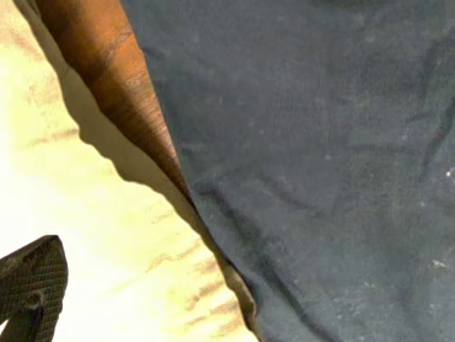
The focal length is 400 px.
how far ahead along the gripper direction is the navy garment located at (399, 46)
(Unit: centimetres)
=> 9.6
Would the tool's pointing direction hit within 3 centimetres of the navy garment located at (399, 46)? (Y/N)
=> N
